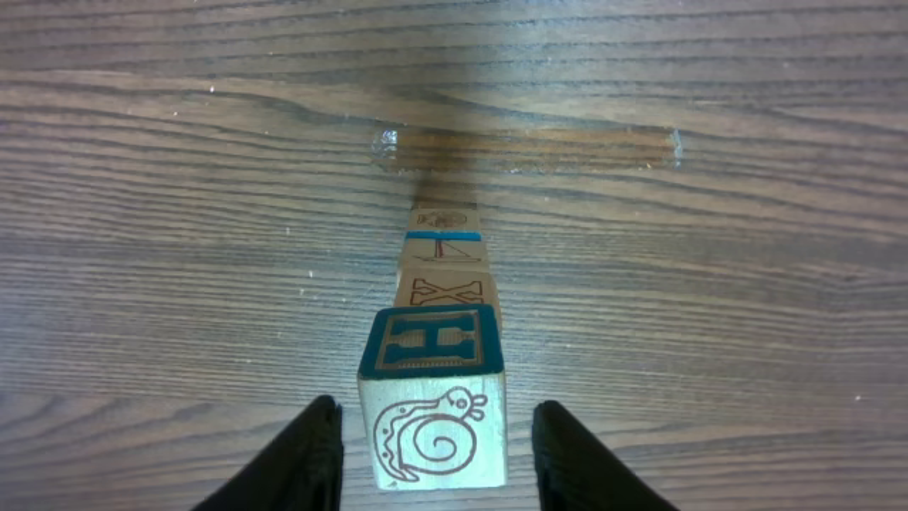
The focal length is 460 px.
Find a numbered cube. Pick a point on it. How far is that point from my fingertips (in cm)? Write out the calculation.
Where the fingertips would meet: at (448, 422), depth ≈ 9.5 cm
Numbered cube: at (433, 364), depth ≈ 9.4 cm
Forward = object depth − fingertip depth = 9.4 − 9.5 = -0.1 cm
Right of the fingertips ≈ -0.3 cm
Down from the fingertips ≈ -1.2 cm
Straight-line distance = √(forward² + right² + down²) = √((-0.1)² + (-0.3)² + (-1.2)²) = 1.2 cm
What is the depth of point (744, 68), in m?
0.18
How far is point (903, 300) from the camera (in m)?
0.22
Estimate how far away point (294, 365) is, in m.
0.23
